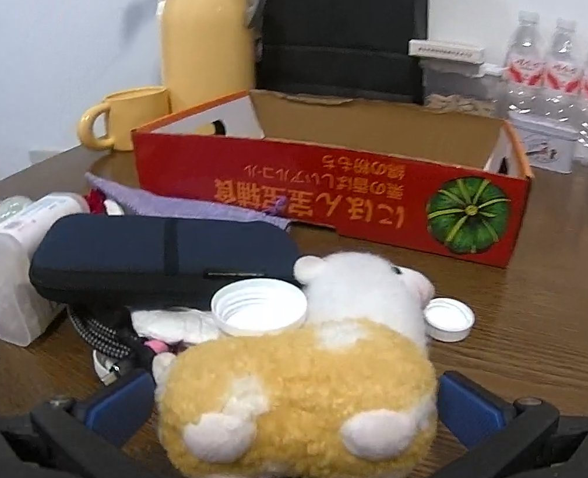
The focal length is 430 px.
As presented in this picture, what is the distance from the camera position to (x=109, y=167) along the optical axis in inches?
20.06

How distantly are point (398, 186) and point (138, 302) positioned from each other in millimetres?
185

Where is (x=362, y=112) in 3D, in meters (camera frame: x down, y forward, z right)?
(-0.151, 0.499, 0.081)

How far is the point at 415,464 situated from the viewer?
0.376ft

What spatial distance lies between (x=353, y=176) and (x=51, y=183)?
374 millimetres

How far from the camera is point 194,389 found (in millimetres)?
118

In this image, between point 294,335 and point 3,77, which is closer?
point 294,335

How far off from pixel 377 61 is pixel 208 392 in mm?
586

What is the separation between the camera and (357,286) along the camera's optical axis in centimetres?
16.5

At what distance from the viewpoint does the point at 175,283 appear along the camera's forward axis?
0.19 meters

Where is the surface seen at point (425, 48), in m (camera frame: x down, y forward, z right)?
(-0.254, 0.518, 0.171)

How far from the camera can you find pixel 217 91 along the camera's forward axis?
585 millimetres

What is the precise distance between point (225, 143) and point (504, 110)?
467 millimetres

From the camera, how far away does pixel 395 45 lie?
57.2 centimetres

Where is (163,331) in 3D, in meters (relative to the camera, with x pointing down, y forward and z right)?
(0.041, 0.185, -0.059)

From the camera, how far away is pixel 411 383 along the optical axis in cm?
11.7

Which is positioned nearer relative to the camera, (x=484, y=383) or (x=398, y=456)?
(x=398, y=456)

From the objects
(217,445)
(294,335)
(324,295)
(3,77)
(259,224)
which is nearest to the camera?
(217,445)

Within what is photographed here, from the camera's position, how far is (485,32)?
0.60 meters

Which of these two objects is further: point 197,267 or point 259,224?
point 259,224

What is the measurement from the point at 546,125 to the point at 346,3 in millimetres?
338

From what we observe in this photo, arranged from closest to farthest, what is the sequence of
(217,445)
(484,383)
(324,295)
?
(217,445), (324,295), (484,383)

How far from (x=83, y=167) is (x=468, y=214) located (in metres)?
0.47
